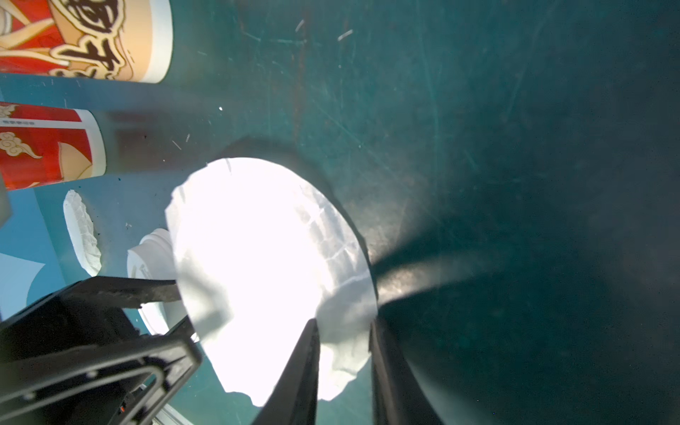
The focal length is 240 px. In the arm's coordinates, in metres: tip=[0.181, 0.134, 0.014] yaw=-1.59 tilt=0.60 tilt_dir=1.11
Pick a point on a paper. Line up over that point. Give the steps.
Paper: at (272, 266)
Spot straight below the gripper: (341, 335)
Offset right in the image: about -0.034 m
Offset up in the image: about 0.020 m
Image right, in the arm's axes = (cos(yaw), sin(yaw)) = (cos(-1.59), sin(-1.59)) = (-0.019, -1.000)
Image up, in the arm's axes = (-sin(yaw), cos(yaw)) = (1.000, -0.019)
Move = offset right * image right + offset up * image up = -0.034 * (-0.019, -1.000) + 0.020 * (1.000, -0.019) = (0.021, 0.034) m
Target = tip + move = (0.181, 0.134) + (0.021, 0.034) = (0.202, 0.168) m
Length of the move = sqrt(0.021^2 + 0.034^2) = 0.040 m
Already lined up (within 0.02 m)? 0.040 >= 0.02, so no
